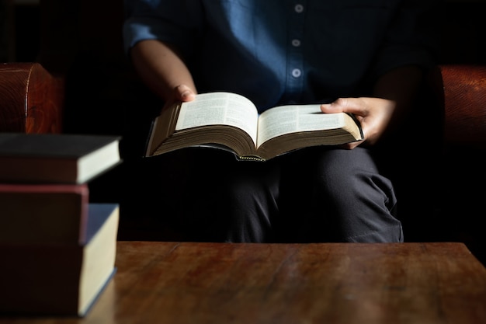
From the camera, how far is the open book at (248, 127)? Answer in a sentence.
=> Its depth is about 1.27 m.
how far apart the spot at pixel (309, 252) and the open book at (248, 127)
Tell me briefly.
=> Roughly 0.26 m in a straight line.
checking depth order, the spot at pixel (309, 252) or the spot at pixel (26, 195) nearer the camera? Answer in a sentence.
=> The nearer one is the spot at pixel (26, 195).
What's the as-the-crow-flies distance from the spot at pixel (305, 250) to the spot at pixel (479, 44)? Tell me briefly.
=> About 0.84 m.
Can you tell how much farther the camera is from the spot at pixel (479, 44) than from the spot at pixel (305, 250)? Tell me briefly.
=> Estimated 0.69 m.
